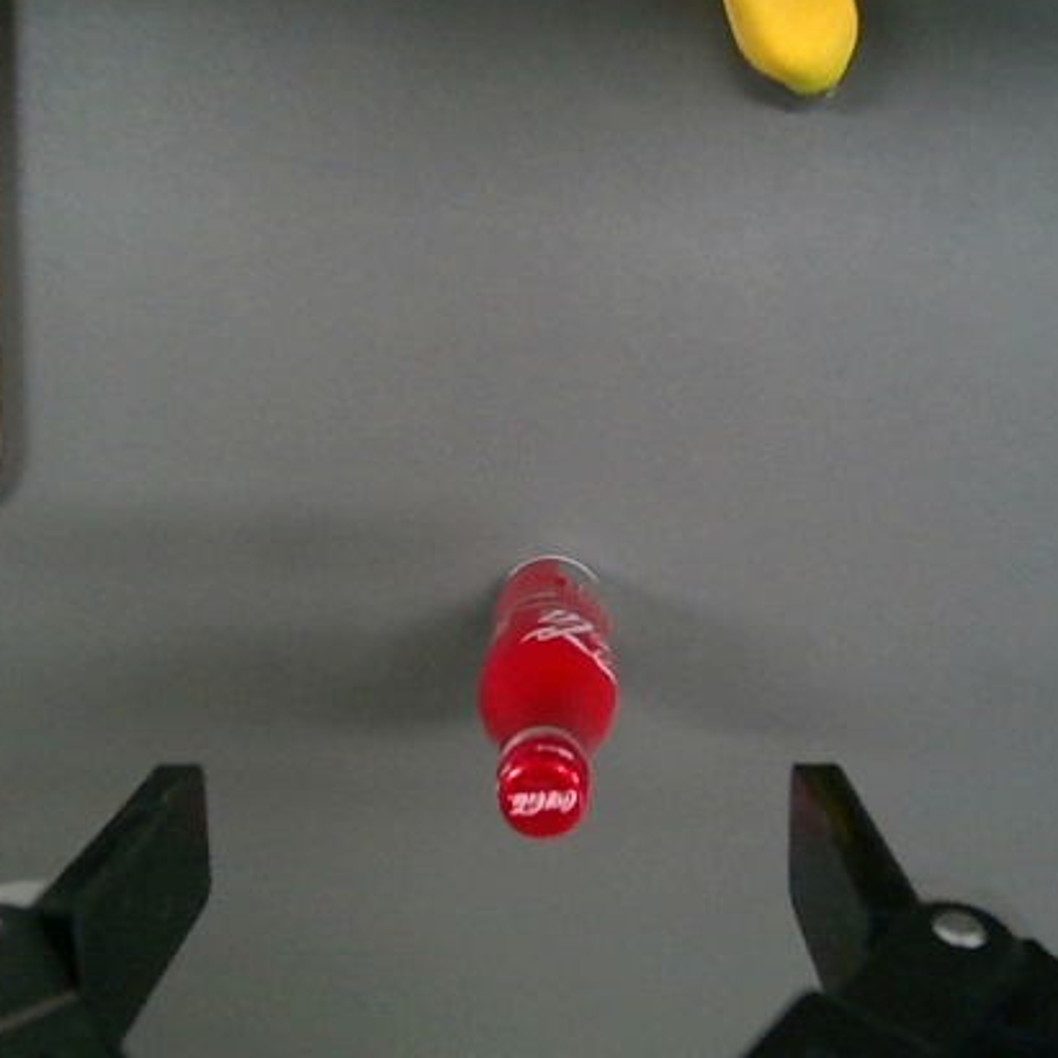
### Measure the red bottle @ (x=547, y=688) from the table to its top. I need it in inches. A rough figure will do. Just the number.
7

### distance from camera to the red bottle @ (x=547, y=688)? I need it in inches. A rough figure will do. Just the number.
13

